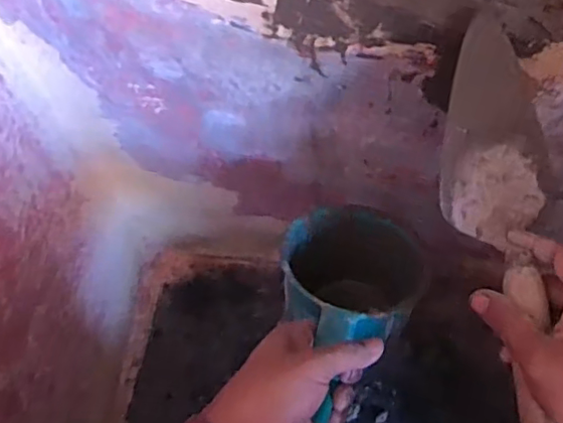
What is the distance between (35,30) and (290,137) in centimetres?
24.7

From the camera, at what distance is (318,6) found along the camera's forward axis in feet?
1.491

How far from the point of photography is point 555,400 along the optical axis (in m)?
0.346

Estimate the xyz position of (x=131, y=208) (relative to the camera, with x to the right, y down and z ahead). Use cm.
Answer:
(-19.4, -0.3, 82.1)

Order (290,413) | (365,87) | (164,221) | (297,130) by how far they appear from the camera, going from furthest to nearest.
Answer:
(164,221) > (297,130) > (365,87) > (290,413)

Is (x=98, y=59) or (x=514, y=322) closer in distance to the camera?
(x=514, y=322)

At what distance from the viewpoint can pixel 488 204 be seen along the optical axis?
430mm

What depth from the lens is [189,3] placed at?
1.608 ft

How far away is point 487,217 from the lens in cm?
43.1

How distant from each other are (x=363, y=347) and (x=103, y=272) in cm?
46.6

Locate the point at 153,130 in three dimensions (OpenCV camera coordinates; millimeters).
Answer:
(-135, -88, 668)

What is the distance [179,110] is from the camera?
24.69 inches

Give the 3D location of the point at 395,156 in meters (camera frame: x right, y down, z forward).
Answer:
(0.127, -0.061, 0.636)

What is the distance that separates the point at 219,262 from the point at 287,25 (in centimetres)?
53.2

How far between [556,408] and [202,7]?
0.399 metres

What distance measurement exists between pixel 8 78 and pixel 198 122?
17.2cm

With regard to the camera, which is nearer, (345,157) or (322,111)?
(322,111)

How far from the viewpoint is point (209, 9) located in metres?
0.490

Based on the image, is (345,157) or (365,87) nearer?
(365,87)

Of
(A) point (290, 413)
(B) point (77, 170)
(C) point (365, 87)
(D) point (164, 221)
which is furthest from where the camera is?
(D) point (164, 221)

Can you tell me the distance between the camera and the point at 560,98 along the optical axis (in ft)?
1.628

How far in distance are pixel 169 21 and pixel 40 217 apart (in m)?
0.262

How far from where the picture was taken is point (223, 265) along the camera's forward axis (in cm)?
95.0
